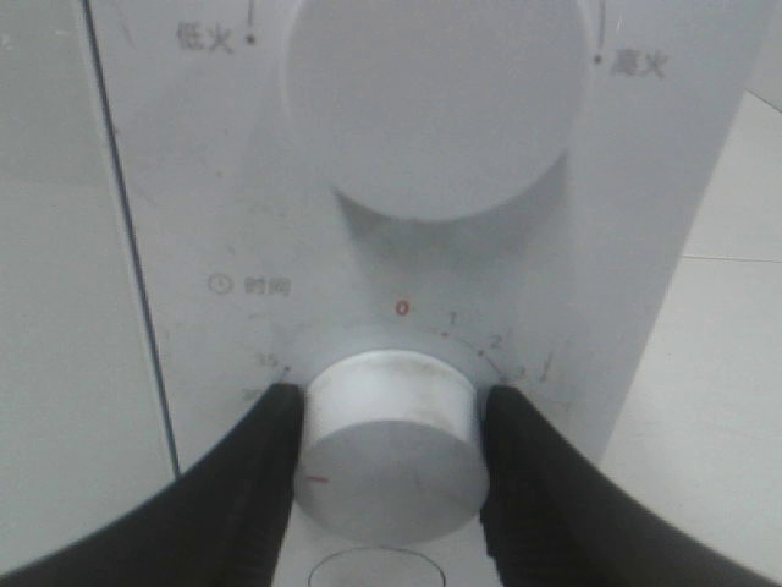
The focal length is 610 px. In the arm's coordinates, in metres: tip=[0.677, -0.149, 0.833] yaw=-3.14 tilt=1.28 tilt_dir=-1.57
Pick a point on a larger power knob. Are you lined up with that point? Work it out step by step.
Larger power knob: pixel (428, 99)
Where the gripper would land if lowered straight down: (392, 429)
Error right in the image ≈ 0.004 m
Error up in the image ≈ -0.006 m (as if seen from straight overhead; perspective puts the point's pixel above the landing spot)
Image right, in the arm's axes = (cos(yaw), sin(yaw)) = (cos(-3.14), sin(-3.14)) = (-1.000, -0.002)
Image up, in the arm's axes = (-sin(yaw), cos(yaw)) = (0.002, -1.000)
Move = error right × image right + error up × image up = 0.004 × (-1.000, -0.002) + (-0.006) × (0.002, -1.000) = (-0.004, 0.006) m
New position = tip + move = (0.677, -0.149) + (-0.004, 0.006) = (0.673, -0.143) m
Distance to move = √((-0.004)² + 0.006²) = 0.007 m
Lined up (within 0.02 m)? 0.007 < 0.02, so yes
